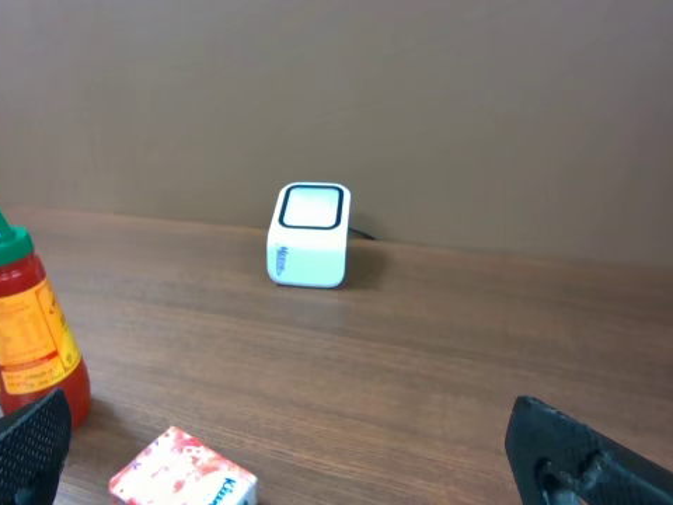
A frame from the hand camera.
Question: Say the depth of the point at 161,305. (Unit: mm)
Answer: 484

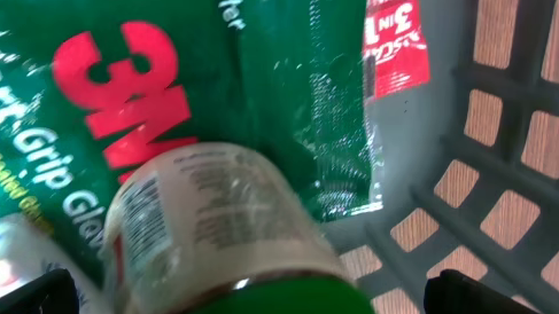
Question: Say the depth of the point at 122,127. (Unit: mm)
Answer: 103

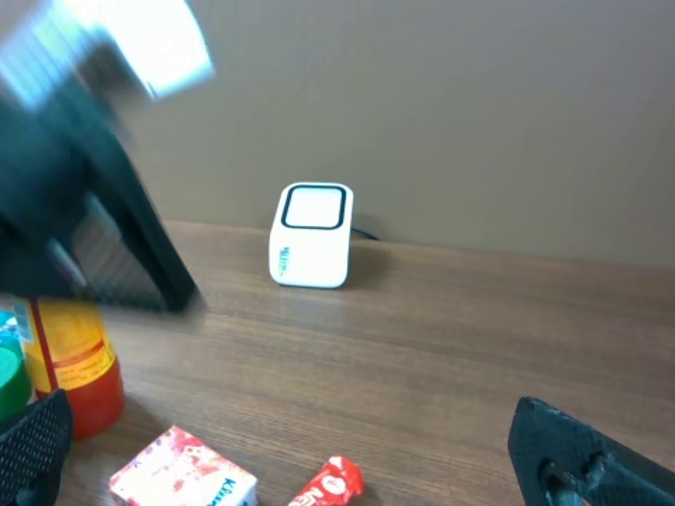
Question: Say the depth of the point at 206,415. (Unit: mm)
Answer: 343

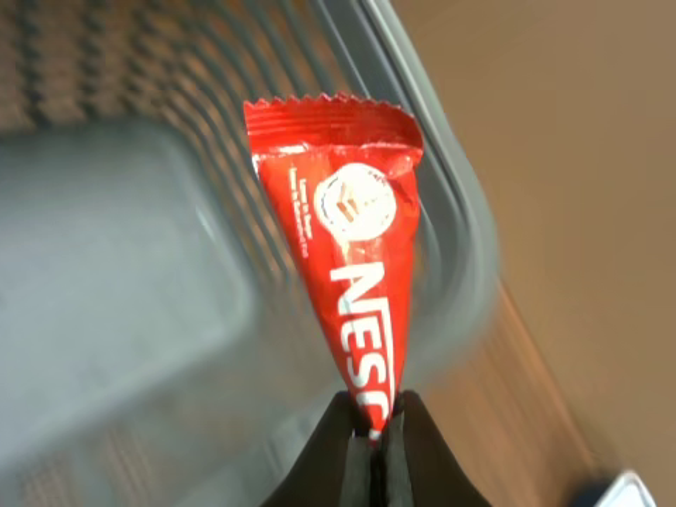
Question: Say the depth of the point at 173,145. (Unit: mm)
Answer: 427

